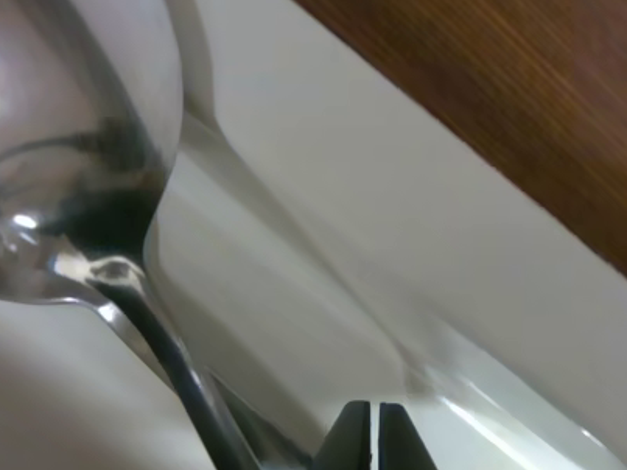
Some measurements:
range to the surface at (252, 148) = 11.6cm
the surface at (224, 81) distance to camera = 11.7cm
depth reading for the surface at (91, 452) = 11.3cm
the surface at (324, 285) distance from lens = 11.5cm
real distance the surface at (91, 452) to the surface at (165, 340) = 2.8cm
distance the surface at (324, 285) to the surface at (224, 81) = 5.1cm
